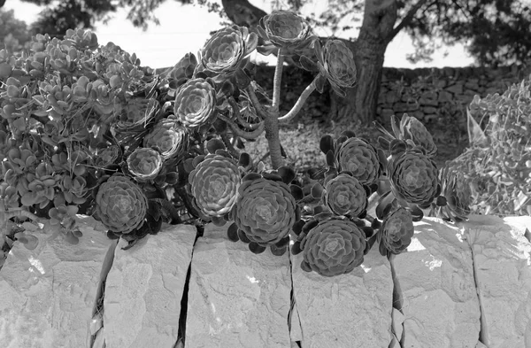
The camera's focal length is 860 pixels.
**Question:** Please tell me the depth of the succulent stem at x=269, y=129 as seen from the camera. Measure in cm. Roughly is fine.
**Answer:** 199 cm

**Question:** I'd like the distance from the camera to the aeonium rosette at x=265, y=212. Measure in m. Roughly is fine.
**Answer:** 1.76 m

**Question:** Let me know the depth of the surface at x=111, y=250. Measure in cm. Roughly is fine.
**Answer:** 190 cm

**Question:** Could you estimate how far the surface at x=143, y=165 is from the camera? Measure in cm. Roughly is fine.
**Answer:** 183 cm

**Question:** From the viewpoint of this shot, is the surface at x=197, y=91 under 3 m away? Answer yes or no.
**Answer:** yes

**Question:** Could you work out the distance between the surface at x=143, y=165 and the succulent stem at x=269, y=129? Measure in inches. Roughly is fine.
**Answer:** 13 in

